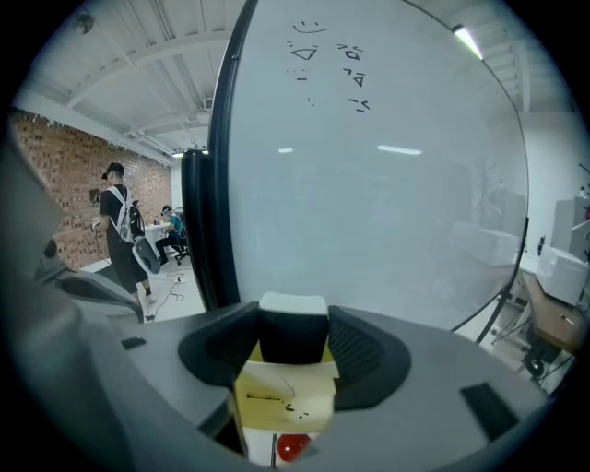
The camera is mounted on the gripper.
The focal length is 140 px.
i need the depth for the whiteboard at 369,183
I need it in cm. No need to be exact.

11 centimeters

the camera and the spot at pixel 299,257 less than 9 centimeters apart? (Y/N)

N

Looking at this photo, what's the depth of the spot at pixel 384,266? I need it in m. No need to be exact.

0.13 meters

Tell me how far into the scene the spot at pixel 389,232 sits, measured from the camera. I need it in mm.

119 millimeters

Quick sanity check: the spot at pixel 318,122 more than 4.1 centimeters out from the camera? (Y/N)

Y

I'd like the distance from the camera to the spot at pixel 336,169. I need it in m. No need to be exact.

0.11 meters

